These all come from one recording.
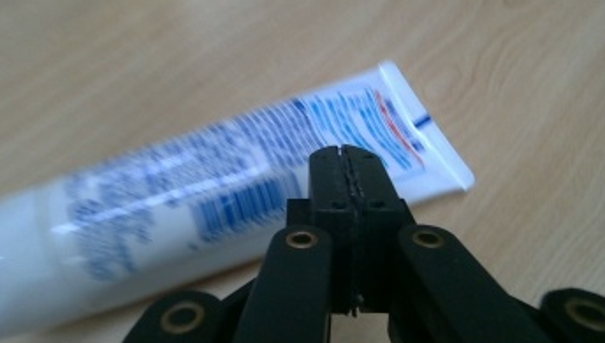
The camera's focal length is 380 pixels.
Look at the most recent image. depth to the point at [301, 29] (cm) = 17.6
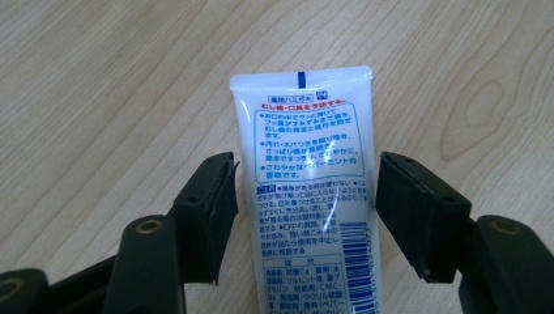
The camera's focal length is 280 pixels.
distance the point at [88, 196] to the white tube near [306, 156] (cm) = 9.8
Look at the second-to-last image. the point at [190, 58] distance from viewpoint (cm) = 16.6
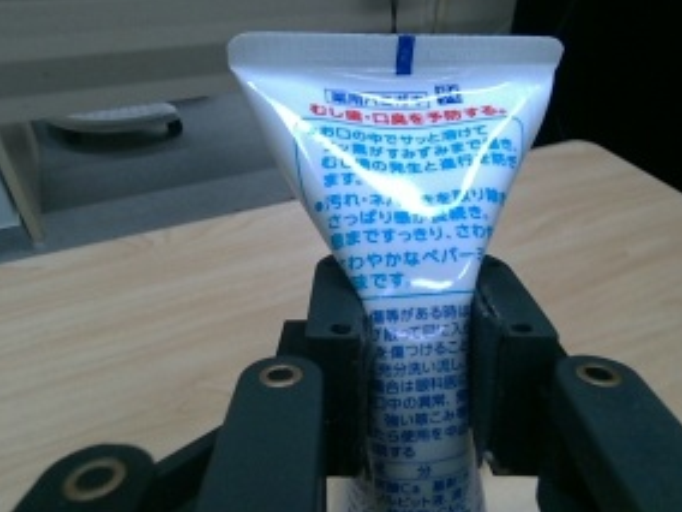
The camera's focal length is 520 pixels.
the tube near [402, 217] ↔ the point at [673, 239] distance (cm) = 46.6
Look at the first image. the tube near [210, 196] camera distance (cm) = 11.2
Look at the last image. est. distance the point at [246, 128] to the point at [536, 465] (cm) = 200.5
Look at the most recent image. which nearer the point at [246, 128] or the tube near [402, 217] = tube near [402, 217]
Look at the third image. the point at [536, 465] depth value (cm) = 7.9
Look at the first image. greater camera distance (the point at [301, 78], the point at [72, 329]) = point at [301, 78]
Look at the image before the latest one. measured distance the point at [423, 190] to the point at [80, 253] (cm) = 13.7
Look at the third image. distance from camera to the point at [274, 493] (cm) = 5.1
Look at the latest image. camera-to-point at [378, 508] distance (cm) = 9.1
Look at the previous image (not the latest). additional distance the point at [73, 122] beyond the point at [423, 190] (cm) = 5.6
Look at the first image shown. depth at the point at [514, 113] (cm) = 16.3
